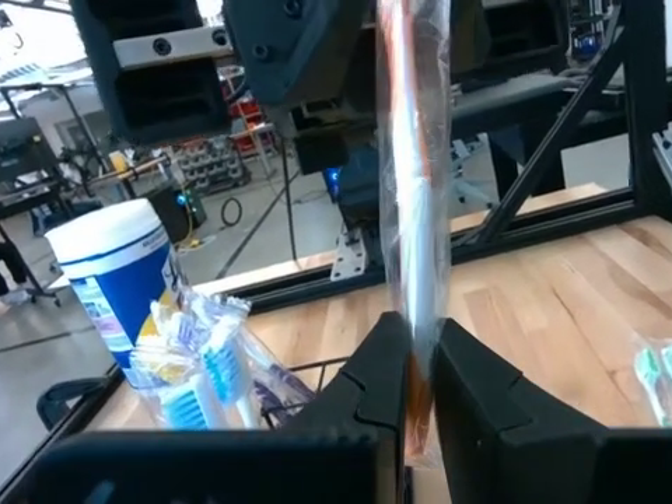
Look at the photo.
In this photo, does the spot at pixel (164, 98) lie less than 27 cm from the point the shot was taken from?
Yep.
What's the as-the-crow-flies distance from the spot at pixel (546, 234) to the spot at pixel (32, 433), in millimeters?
2506 mm.
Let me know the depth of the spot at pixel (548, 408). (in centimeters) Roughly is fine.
6 cm.
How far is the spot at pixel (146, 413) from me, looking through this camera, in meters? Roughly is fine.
0.52 m.
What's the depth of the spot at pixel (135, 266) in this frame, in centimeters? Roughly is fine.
49 cm.
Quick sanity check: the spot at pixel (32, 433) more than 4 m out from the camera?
Nope.
